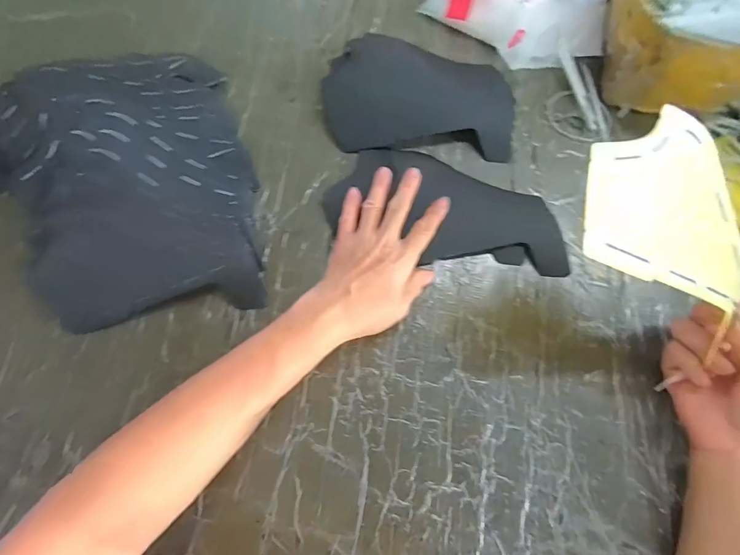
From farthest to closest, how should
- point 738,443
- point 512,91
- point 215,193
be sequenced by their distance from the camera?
1. point 512,91
2. point 215,193
3. point 738,443

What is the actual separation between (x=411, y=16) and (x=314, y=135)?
19.1 centimetres

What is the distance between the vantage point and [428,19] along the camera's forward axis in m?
0.435

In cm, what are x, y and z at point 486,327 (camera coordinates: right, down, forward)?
(10.6, 4.6, 34.3)

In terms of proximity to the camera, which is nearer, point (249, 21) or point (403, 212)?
point (403, 212)

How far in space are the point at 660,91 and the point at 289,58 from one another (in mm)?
386

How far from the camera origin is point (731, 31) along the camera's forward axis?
316mm

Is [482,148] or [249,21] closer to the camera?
[482,148]

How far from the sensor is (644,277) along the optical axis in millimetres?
225

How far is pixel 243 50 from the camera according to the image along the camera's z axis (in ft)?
1.428

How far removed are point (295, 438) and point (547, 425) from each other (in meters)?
0.215

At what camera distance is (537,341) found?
340 mm

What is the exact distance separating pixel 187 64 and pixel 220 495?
0.438 metres

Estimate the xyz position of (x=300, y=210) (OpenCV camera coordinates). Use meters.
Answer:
(-0.070, -0.068, 0.381)

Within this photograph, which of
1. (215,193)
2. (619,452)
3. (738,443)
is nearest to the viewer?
(738,443)

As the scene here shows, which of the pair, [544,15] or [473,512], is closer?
[473,512]

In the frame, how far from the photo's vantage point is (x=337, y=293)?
30.1cm

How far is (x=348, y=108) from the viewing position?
1.270 feet

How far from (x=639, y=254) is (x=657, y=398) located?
0.561 feet

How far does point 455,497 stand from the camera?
304mm

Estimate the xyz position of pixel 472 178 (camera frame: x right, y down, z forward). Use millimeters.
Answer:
(107, -103, 391)

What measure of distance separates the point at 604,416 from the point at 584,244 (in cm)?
18.8

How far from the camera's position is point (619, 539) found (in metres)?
0.290
